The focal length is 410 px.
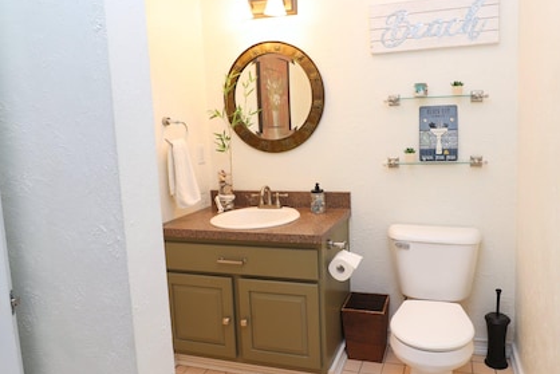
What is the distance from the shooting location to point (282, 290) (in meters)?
2.09

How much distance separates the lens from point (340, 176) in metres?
2.47

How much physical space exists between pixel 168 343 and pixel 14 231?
1.55 ft

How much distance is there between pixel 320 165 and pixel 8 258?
172cm

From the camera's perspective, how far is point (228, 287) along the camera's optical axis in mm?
2189

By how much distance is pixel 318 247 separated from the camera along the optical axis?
1985 millimetres

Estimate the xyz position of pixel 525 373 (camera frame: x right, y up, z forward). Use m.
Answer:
(1.18, -0.89, 1.87)

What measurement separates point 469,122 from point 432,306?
40.0 inches

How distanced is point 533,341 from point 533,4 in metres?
1.48

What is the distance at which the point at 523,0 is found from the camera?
1.88 m

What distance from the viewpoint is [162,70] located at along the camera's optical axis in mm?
2336

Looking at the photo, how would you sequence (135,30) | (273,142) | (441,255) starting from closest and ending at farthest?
(135,30) < (441,255) < (273,142)

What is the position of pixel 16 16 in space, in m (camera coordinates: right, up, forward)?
(-0.60, 0.39, 0.99)

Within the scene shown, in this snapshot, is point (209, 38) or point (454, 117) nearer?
point (454, 117)

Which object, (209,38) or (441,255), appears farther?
(209,38)

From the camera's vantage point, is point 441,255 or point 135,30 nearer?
point 135,30

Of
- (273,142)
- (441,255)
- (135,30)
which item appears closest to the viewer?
(135,30)

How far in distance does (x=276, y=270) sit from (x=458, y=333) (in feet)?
2.94

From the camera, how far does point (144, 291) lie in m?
1.02

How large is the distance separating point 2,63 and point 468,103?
205cm

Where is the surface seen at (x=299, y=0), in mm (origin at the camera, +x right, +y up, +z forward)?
(125, 1125, 2413)

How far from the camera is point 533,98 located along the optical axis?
1664 mm

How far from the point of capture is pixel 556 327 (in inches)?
51.7
